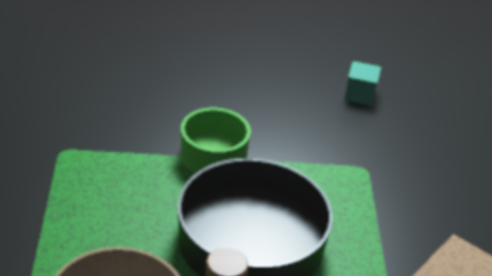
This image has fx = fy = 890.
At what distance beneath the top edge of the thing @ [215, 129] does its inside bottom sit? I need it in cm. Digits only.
2.5
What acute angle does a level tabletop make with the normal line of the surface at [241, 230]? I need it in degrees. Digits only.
90
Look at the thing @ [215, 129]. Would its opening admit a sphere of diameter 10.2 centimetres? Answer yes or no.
No
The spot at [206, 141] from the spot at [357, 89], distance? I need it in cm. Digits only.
16.1
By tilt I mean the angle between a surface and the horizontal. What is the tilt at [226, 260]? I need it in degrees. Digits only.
0
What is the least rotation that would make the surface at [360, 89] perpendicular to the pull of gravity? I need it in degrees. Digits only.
89
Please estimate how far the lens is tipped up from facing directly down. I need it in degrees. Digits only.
51
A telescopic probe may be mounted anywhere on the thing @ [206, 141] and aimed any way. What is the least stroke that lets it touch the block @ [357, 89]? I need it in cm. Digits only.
12.6
